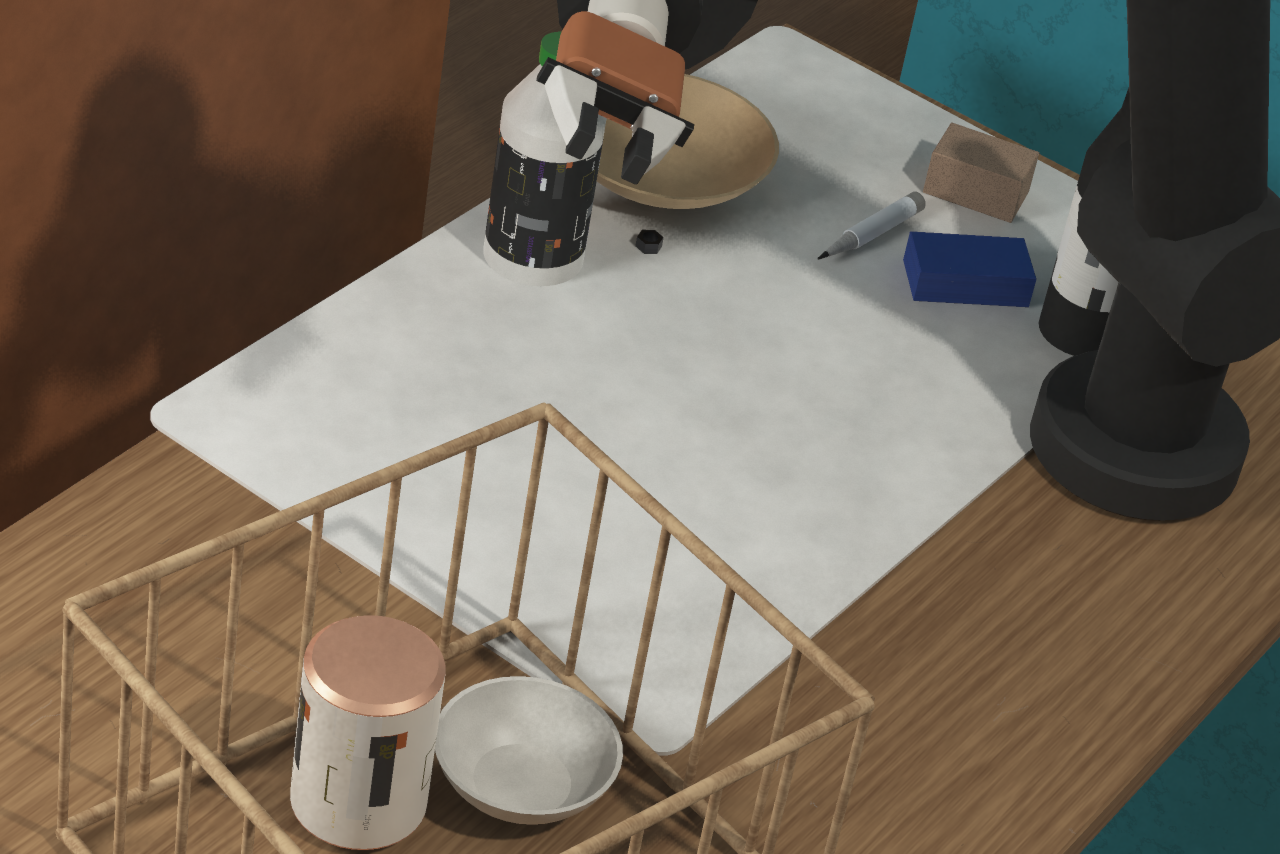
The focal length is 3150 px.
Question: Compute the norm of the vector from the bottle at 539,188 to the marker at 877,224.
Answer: Close to 27 centimetres.

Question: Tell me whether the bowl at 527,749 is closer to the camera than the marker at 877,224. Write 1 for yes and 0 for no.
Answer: 1

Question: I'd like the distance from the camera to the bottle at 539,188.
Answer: I'd say 203 centimetres.

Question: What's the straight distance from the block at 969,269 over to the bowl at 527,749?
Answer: Just about 55 centimetres.

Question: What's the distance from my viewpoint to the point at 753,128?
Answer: Roughly 221 centimetres.

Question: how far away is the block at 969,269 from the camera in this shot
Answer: Around 212 centimetres.

